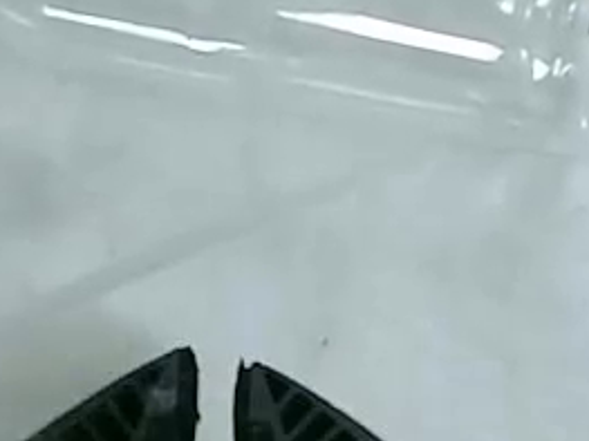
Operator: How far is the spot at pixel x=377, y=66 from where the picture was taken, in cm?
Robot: 16.5 centimeters
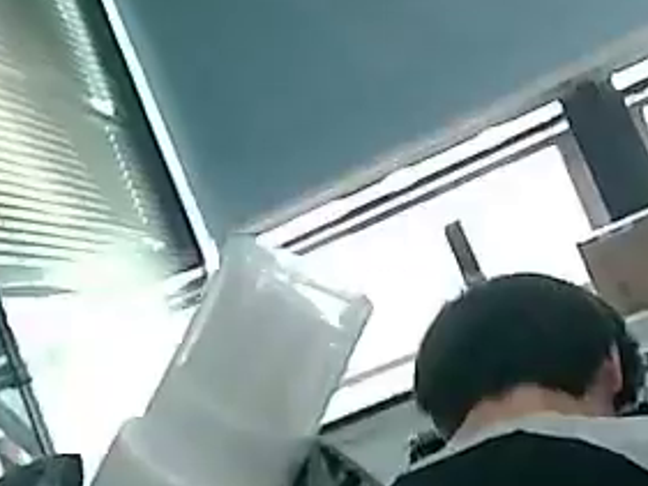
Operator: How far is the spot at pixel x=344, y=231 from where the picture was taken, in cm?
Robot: 232.9 centimeters
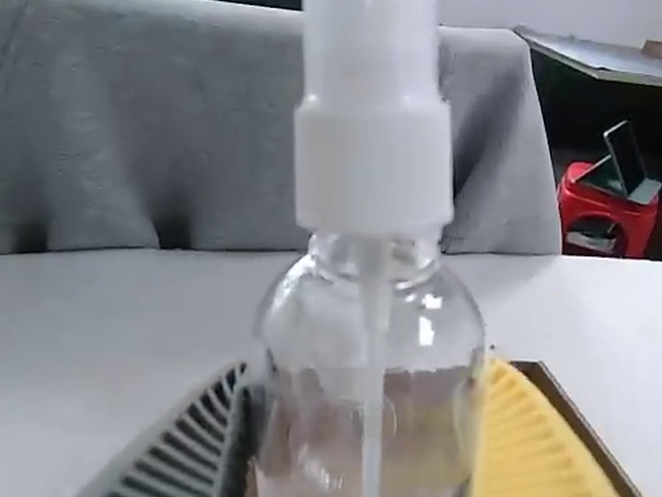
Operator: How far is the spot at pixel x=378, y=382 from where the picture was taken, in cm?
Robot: 9.5 centimeters
